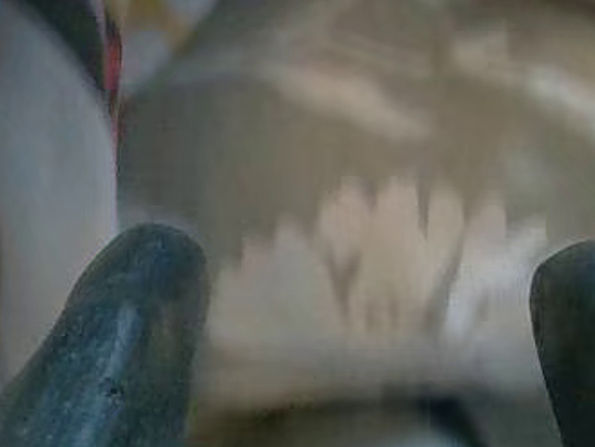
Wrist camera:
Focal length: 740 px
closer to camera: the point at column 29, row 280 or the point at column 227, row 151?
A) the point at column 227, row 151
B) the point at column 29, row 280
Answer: B
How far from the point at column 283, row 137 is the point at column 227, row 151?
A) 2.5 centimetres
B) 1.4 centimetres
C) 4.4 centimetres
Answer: B
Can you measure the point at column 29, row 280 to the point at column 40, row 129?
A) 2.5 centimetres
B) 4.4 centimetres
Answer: A
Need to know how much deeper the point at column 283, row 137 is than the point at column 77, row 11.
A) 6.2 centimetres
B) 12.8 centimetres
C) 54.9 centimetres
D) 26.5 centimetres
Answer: A
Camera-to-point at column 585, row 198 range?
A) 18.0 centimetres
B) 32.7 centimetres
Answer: A
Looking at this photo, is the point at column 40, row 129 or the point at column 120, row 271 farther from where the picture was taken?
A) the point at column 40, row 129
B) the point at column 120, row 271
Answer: A
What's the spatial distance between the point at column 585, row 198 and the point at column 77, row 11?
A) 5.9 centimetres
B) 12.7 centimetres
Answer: B
